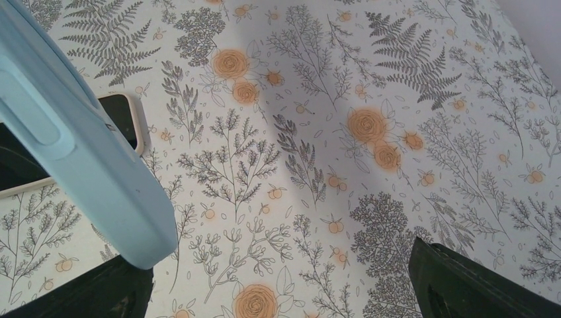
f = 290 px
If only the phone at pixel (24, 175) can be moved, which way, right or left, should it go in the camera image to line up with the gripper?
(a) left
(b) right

b

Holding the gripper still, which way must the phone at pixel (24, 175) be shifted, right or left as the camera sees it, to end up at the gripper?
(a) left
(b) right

b

